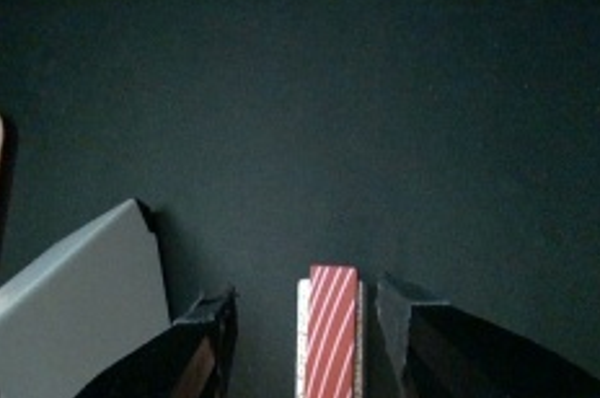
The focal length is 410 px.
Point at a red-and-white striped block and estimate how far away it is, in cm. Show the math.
Position in the image: (337, 363)
Opposite edges: (309, 365), (353, 367)
Size in the image = sqrt((353 - 309)^2 + (367 - 365)^2) = 44 px
Actual size: about 2.0 cm
Depth = focal length * actual size / size in the image = 410 * 2.0 / 44 = 18.6 cm
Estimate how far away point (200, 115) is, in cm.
26.8
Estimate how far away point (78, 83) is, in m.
0.306
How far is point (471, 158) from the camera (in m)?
0.205
